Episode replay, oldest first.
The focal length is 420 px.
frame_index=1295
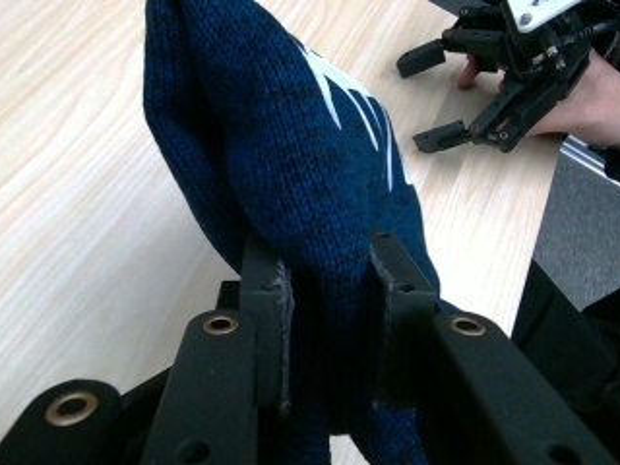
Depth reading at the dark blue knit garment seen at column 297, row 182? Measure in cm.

Maybe 8.4 centimeters.

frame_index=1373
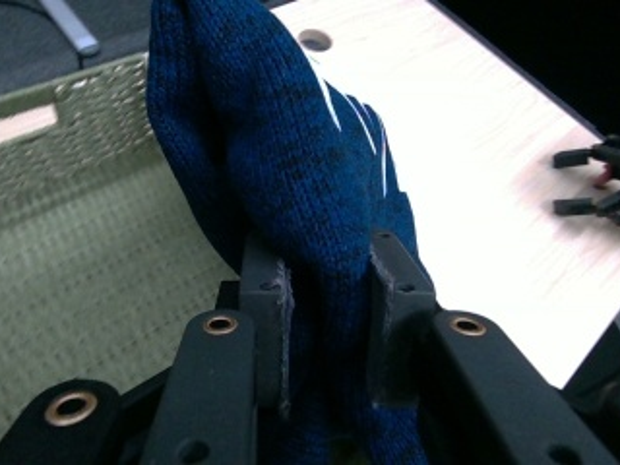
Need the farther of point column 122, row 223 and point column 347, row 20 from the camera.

I think point column 347, row 20.

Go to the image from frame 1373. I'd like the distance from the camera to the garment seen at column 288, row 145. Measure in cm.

Its depth is about 8.4 centimeters.

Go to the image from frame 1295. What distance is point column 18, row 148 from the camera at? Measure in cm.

Point column 18, row 148 sits about 28.1 centimeters away.

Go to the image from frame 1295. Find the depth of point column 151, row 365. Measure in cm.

Approximately 25.4 centimeters.

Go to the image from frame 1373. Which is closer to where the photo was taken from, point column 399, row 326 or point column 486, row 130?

Going with point column 399, row 326.

